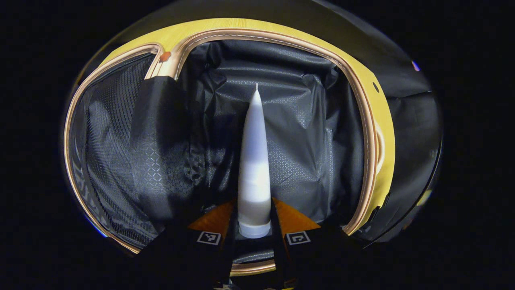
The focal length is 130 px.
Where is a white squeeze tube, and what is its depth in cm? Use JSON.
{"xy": [254, 161], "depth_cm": 11.5}
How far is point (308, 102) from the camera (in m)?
0.174
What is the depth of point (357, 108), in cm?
14.4
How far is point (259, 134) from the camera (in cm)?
12.3
